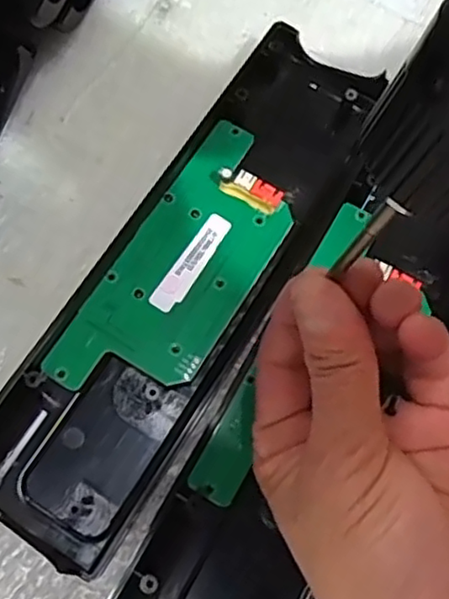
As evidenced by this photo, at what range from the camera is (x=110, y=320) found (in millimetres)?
262

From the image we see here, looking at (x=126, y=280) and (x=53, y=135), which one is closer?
(x=126, y=280)

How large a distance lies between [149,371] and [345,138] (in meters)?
0.145

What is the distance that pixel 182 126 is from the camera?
0.990ft

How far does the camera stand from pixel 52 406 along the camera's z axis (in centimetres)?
25.8

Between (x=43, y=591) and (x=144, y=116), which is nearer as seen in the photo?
(x=43, y=591)

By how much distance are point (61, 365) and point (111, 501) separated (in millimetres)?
57

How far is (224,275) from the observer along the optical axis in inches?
10.71

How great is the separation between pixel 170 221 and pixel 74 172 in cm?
5.4

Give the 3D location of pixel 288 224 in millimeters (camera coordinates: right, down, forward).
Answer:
(28, -33, 281)

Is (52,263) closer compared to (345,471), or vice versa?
(345,471)

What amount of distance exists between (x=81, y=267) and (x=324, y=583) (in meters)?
0.165

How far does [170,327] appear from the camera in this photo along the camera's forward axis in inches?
10.34

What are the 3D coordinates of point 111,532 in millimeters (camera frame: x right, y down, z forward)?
(-44, 89, 244)

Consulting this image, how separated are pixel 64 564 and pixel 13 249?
0.439 ft

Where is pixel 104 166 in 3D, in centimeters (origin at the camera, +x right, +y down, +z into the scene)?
(-5.5, -6.1, 29.4)

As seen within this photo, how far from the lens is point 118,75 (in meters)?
0.310

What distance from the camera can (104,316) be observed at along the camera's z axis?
0.262 metres

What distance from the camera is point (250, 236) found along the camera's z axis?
278 millimetres

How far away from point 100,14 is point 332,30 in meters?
0.117

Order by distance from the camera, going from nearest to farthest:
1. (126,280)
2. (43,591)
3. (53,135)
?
(43,591) < (126,280) < (53,135)

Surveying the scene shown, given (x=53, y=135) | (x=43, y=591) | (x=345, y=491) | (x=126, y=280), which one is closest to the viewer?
(x=345, y=491)

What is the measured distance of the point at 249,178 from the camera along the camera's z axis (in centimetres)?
27.9
